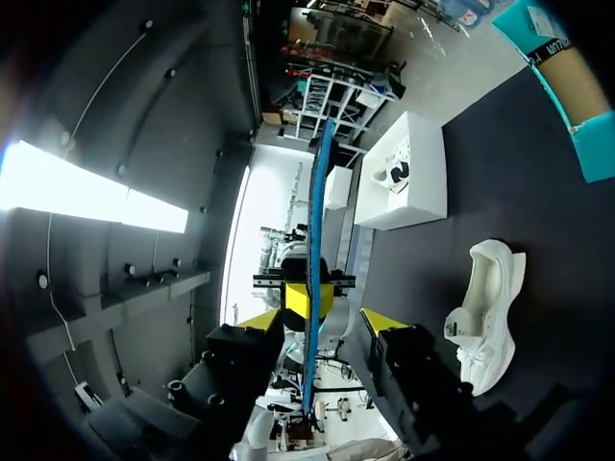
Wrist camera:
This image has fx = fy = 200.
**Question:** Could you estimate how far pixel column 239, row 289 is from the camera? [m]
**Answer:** 4.56

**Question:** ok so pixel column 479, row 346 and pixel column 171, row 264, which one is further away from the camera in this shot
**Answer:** pixel column 171, row 264

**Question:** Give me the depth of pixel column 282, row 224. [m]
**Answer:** 4.72

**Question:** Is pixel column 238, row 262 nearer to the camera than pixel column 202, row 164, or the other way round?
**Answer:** pixel column 202, row 164

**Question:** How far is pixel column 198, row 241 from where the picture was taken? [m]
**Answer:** 4.31

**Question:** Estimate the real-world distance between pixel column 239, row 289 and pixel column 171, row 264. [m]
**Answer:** 1.86

